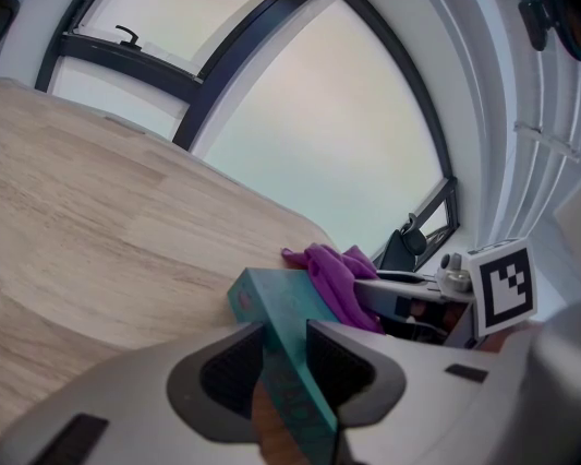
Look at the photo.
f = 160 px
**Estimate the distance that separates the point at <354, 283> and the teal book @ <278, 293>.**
82 millimeters

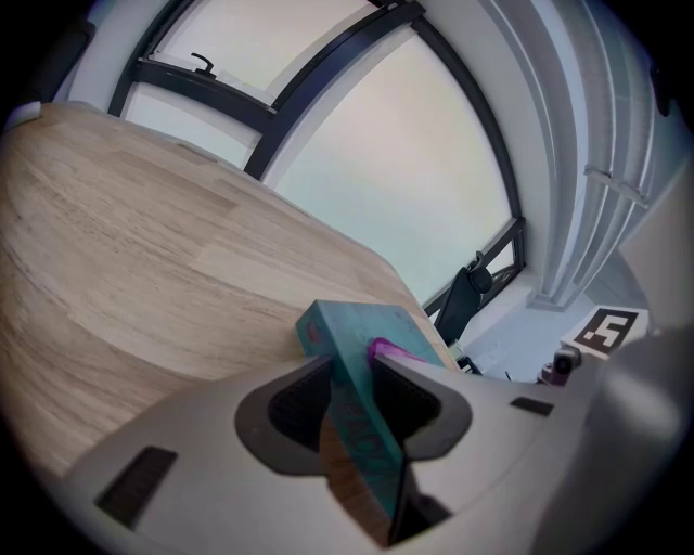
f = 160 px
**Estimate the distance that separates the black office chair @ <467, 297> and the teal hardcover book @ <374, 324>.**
906 millimeters

